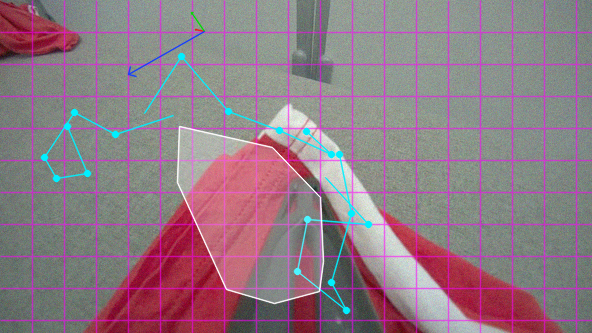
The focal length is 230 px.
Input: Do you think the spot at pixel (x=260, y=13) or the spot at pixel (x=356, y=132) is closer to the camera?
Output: The spot at pixel (x=356, y=132).
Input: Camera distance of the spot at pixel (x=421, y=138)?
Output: 8.1 inches.
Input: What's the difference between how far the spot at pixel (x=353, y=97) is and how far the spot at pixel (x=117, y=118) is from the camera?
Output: 2.1 inches.
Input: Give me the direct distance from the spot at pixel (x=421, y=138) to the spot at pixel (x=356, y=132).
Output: 2.3 inches.
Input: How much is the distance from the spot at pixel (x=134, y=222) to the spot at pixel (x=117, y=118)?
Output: 4.6 inches.
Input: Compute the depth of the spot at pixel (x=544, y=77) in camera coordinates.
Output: 16.1 inches.
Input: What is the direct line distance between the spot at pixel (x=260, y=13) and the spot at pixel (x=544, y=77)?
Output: 23.7 inches.
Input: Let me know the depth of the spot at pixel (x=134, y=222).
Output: 5.6 inches.
